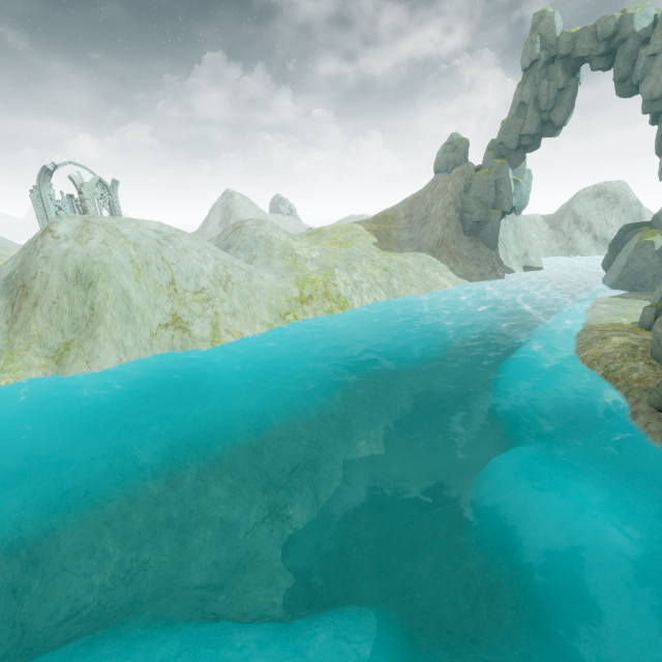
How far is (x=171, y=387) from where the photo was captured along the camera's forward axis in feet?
71.8

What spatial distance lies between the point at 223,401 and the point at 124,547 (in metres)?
8.14

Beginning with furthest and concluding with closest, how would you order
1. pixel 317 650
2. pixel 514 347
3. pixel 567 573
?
pixel 514 347, pixel 567 573, pixel 317 650

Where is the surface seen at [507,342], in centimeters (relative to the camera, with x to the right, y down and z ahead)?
(1843, 124, 3459)

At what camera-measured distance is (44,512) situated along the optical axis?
1452 centimetres

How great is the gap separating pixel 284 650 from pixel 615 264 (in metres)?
45.7

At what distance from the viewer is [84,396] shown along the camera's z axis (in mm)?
19031

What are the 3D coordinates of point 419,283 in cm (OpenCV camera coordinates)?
(982, -523, 3675)

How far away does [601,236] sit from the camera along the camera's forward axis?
202ft

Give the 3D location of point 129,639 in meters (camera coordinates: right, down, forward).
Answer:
(-6.04, 9.26, 9.93)

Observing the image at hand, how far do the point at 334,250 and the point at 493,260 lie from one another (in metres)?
23.0

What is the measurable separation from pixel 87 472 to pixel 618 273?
48.0 meters

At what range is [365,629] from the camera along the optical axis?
387 inches

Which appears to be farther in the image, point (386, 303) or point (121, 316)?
point (386, 303)

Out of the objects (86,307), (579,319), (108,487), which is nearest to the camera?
(108,487)

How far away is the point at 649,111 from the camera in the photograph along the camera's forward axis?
3459 centimetres

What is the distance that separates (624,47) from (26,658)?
206 ft

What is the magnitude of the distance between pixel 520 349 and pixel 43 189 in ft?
185

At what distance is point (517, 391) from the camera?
69.3ft

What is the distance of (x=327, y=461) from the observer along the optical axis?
19625 mm

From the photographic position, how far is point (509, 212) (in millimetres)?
47781

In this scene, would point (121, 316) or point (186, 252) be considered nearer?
point (121, 316)

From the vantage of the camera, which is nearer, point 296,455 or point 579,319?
point 296,455
